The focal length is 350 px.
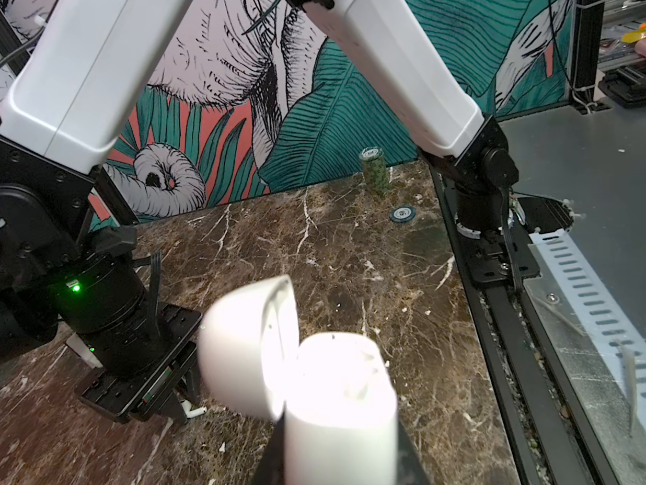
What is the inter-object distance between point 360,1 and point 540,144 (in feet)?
1.500

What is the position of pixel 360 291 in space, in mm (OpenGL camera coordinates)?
(48, -57, -450)

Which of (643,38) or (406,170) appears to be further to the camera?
(643,38)

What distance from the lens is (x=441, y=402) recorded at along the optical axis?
0.318 m

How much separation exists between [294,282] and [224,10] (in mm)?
477

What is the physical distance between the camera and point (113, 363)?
299mm

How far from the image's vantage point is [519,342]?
336 mm

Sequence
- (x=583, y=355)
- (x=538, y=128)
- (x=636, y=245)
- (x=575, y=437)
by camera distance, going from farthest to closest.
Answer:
(x=538, y=128), (x=636, y=245), (x=583, y=355), (x=575, y=437)

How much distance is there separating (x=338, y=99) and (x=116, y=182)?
0.570 m

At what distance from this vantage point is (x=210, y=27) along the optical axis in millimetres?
641

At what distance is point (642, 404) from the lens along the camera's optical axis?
0.267 metres

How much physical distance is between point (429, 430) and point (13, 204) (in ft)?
1.086

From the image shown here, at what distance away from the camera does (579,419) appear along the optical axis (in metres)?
0.275

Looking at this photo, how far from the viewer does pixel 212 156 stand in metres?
0.794

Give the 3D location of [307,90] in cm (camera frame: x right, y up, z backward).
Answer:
(-2.9, 28.2, -68.7)

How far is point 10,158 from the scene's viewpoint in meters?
0.204

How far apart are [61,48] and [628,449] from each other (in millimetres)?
440

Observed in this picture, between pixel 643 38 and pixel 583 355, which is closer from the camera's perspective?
pixel 583 355

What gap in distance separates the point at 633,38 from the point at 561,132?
14.29 inches

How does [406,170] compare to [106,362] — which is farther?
[406,170]

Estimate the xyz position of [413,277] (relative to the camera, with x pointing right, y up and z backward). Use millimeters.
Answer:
(114, -39, -439)

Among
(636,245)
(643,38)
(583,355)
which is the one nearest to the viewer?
(583,355)

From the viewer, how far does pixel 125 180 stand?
2.807 ft
